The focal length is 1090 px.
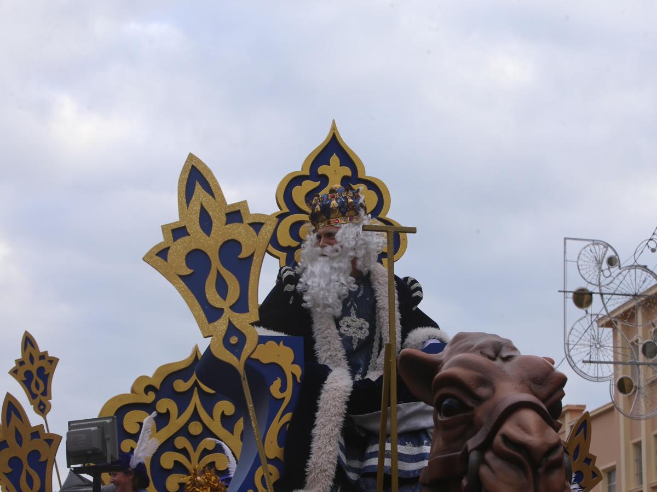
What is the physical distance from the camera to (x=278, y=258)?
26.0 feet

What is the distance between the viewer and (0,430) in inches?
348

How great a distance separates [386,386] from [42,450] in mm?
4754

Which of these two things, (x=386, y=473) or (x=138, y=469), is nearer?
(x=386, y=473)

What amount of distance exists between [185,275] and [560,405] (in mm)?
2113

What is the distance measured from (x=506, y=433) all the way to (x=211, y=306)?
2.13 m

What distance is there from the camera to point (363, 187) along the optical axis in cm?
821

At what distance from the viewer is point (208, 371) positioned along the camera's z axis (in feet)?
19.8

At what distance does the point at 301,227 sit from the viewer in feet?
25.6

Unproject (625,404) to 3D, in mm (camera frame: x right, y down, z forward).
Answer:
(6392, 3423, 23563)

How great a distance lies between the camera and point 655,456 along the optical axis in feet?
78.1

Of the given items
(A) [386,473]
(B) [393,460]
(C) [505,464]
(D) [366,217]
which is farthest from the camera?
(D) [366,217]

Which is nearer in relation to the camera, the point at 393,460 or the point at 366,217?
the point at 393,460

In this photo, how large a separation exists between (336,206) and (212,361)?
154 centimetres

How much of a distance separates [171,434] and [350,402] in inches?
82.4

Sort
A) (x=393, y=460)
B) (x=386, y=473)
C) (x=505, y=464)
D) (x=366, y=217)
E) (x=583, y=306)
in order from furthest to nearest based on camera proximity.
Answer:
(x=583, y=306)
(x=366, y=217)
(x=386, y=473)
(x=393, y=460)
(x=505, y=464)

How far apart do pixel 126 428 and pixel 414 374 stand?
12.6 ft

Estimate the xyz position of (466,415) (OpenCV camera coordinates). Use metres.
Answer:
(0.50, 0.62, 3.96)

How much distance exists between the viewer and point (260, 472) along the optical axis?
5.96 m

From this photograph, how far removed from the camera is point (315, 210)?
23.3 ft

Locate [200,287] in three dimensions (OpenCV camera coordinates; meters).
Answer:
(-0.64, 0.21, 5.44)

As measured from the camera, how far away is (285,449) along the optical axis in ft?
19.8
